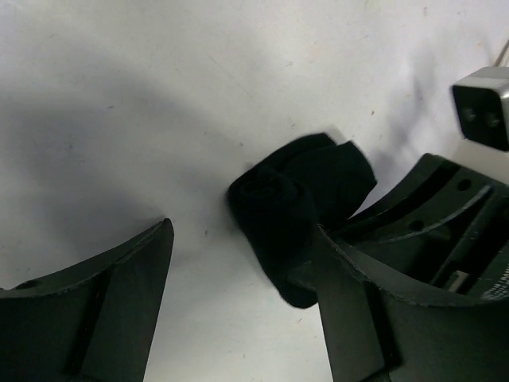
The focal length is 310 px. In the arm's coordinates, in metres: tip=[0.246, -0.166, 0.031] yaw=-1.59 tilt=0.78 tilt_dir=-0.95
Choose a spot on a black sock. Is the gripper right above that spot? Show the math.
Black sock: pixel (289, 211)
Where the gripper would land: (214, 210)
Offset right in the image ≈ 0.033 m
Offset up in the image ≈ -0.001 m
Image right, in the arm's axes = (cos(yaw), sin(yaw)) = (cos(-1.59), sin(-1.59)) = (-0.019, -1.000)
Image up, in the arm's axes = (-sin(yaw), cos(yaw)) = (1.000, -0.019)
Move = offset right * image right + offset up * image up = 0.033 * (-0.019, -1.000) + (-0.001) * (1.000, -0.019) = (-0.002, -0.033) m
Goal = tip + move = (0.246, -0.166) + (-0.002, -0.033) = (0.244, -0.199) m
Distance to move = sqrt((-0.002)^2 + (-0.033)^2) = 0.033 m
Lined up (within 0.02 m)? 0.033 >= 0.02, so no
